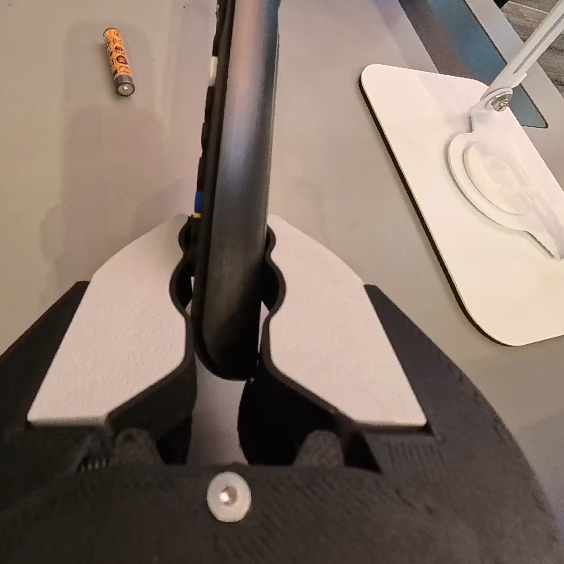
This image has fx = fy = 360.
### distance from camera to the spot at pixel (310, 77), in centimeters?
25.9 cm

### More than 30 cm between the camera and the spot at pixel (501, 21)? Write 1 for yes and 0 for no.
1

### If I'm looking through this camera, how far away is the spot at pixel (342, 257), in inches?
8.3 in

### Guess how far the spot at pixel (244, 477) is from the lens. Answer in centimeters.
5.5 cm

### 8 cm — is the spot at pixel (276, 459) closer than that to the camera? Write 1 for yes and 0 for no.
0

